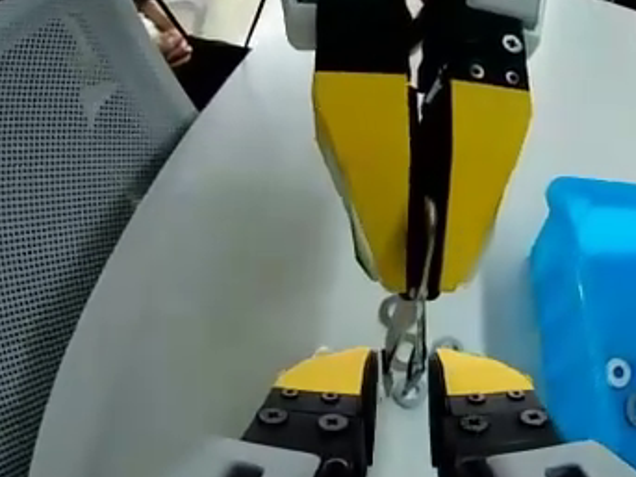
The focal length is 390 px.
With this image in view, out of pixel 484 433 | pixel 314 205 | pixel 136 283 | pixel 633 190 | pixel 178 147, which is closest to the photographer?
pixel 484 433

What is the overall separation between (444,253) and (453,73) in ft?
0.131

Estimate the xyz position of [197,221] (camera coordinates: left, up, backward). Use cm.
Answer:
(7.3, 0.8, -23.0)

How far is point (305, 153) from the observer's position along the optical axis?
0.259 meters

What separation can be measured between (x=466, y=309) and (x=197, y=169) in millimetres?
190

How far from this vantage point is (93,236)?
0.778 feet

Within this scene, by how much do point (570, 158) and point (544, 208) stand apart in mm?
63

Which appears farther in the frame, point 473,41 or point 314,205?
point 314,205

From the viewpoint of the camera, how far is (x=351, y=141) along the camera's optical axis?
0.078 m

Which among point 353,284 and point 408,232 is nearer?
point 408,232

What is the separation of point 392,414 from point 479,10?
6.09 inches

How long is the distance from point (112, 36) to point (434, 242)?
0.273m

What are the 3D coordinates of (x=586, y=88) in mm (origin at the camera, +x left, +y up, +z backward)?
(-262, 144, -298)

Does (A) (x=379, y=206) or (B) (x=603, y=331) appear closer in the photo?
(A) (x=379, y=206)

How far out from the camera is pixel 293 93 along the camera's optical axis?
12.05 inches

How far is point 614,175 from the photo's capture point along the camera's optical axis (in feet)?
0.742

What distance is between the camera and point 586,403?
10.9 centimetres

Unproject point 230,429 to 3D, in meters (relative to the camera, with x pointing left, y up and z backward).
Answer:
(0.042, -0.084, -0.157)

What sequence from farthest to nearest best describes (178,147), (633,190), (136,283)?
(178,147) → (136,283) → (633,190)

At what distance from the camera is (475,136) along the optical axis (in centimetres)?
7.7

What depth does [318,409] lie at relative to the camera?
0.082 m

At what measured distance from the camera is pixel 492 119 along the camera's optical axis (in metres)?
0.076

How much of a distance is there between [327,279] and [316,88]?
0.133 meters
